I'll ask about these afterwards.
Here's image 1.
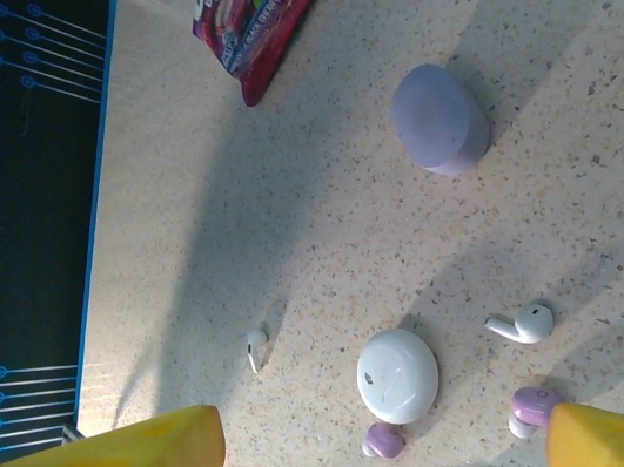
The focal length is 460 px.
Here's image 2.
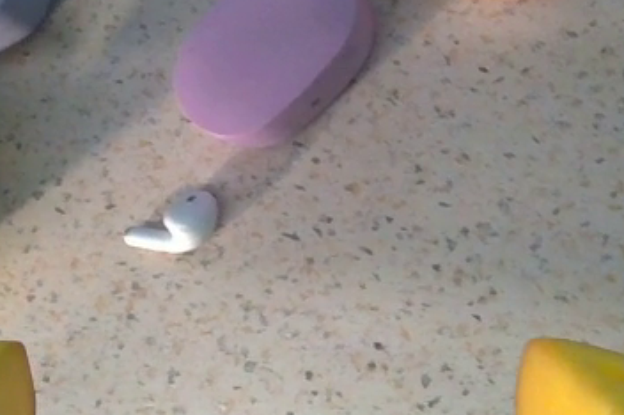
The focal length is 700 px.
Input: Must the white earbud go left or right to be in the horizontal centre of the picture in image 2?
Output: Right.
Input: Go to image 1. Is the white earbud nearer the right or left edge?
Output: Right.
